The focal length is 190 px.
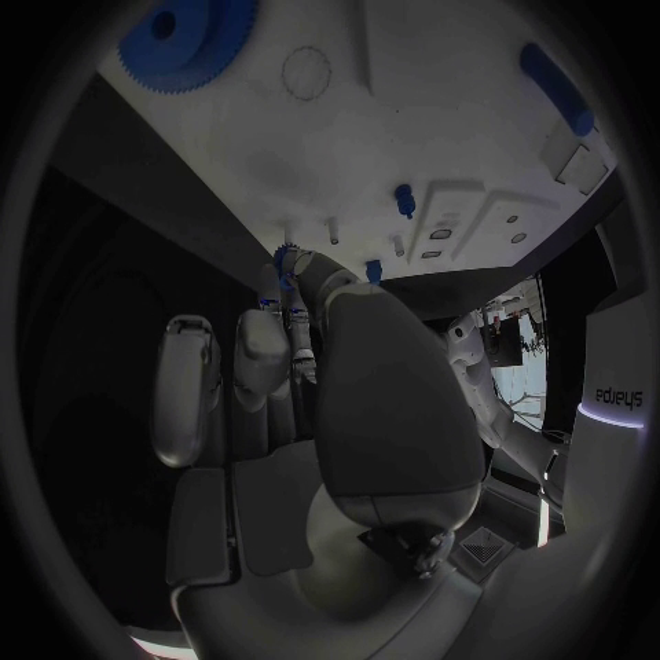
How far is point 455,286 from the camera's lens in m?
0.33

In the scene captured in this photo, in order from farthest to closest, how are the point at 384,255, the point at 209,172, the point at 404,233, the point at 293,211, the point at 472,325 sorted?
the point at 472,325
the point at 384,255
the point at 404,233
the point at 293,211
the point at 209,172

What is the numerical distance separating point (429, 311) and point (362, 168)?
0.50 meters

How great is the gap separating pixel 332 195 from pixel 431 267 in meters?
0.19

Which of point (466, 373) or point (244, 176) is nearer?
point (244, 176)

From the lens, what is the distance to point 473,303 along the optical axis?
448mm

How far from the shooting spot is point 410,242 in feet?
0.62

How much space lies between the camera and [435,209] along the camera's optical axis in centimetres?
13.1

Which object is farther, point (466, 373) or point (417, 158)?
point (466, 373)

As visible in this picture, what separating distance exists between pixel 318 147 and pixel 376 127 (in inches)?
1.43

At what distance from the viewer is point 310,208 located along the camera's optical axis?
0.459ft

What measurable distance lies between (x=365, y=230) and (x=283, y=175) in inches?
3.72

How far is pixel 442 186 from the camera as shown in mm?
112

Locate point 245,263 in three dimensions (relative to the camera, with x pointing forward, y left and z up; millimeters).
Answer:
(221, 105, 69)

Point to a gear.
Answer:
(186,33)

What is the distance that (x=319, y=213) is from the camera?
0.481 ft

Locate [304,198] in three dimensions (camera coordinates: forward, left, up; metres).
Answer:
(0.130, 0.017, 0.082)

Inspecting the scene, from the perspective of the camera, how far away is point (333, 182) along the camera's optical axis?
0.12 metres
